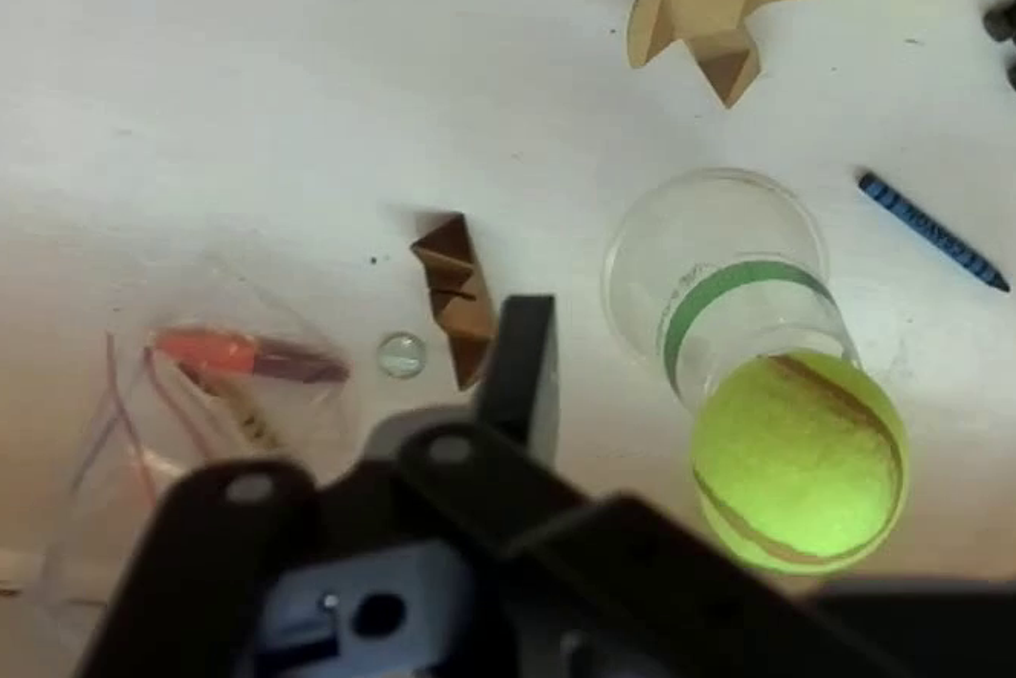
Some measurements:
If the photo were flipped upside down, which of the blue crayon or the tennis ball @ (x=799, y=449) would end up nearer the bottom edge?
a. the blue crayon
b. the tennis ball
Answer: a. the blue crayon
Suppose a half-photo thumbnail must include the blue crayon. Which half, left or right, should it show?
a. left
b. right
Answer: b. right
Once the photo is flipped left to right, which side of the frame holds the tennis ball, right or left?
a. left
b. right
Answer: a. left
